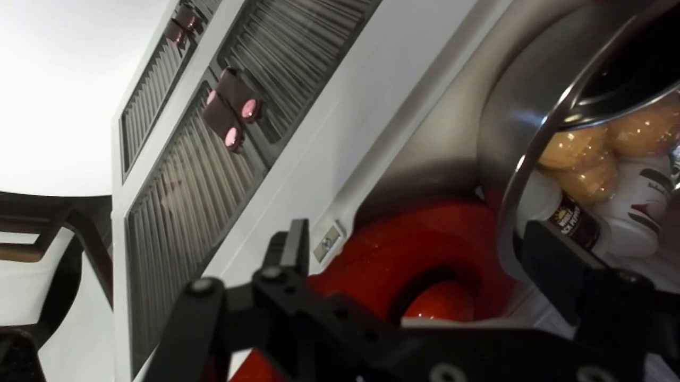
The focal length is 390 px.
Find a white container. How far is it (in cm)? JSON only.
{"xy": [634, 211], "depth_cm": 23.2}
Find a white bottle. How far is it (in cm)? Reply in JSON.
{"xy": [546, 203], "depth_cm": 22.0}
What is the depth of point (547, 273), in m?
0.142
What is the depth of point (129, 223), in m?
0.442
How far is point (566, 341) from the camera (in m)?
0.092
